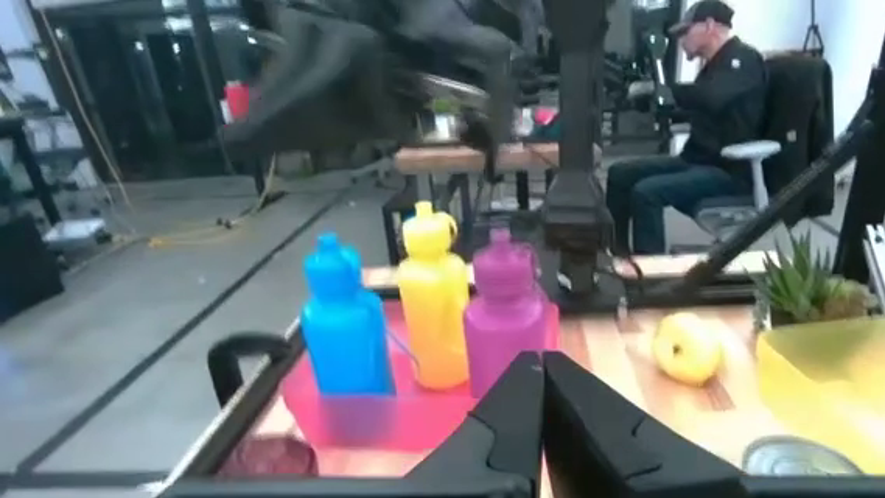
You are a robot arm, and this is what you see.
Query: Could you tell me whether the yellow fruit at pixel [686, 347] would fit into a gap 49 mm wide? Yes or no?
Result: No
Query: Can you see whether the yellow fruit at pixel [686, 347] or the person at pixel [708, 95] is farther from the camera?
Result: The person
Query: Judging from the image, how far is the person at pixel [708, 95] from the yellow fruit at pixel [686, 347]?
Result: 1828 mm
